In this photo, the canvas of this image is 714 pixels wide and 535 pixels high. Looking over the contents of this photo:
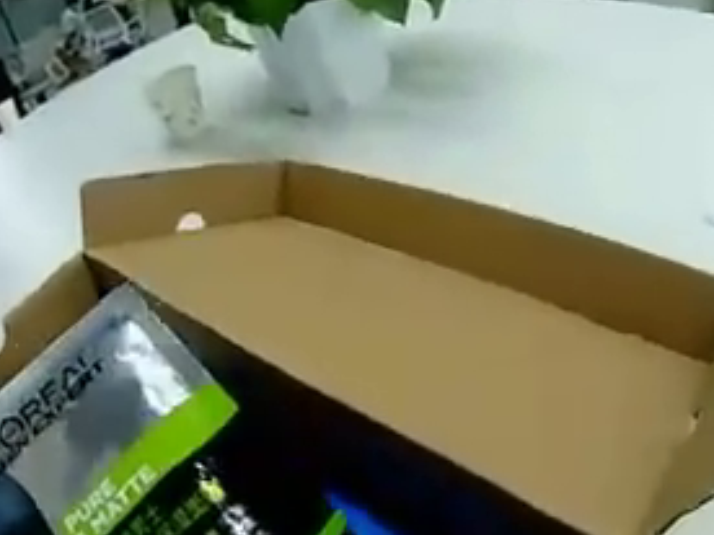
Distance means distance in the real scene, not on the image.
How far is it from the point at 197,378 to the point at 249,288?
0.07 metres

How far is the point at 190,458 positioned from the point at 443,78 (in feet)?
1.78

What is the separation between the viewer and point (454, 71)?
0.61m

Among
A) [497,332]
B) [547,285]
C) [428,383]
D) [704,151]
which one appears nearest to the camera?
[428,383]

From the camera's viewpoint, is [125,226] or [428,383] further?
[125,226]

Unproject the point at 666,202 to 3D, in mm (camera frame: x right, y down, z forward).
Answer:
(212, -47, 332)

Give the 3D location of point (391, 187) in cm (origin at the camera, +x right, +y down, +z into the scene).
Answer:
(2.0, -4.6, 31.2)

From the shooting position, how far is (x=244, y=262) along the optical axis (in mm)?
276

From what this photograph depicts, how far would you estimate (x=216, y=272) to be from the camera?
0.26 metres

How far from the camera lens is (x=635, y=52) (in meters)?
0.56

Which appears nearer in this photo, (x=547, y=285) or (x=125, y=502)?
(x=125, y=502)

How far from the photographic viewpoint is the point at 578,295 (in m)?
0.25

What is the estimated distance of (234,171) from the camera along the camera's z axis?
347 mm

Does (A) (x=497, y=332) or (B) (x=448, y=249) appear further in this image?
(B) (x=448, y=249)

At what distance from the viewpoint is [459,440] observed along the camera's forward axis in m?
0.14

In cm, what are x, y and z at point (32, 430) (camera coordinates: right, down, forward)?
(-11.6, 5.7, 16.4)

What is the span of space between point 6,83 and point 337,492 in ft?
8.91

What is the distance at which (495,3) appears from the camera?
0.88 m

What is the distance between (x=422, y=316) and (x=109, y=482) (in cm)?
13.9

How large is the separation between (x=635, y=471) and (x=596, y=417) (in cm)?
2.9

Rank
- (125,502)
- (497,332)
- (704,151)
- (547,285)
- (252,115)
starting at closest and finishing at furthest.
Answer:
(125,502)
(497,332)
(547,285)
(704,151)
(252,115)

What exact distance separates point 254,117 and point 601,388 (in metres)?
0.55

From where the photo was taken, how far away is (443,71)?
61.8 cm
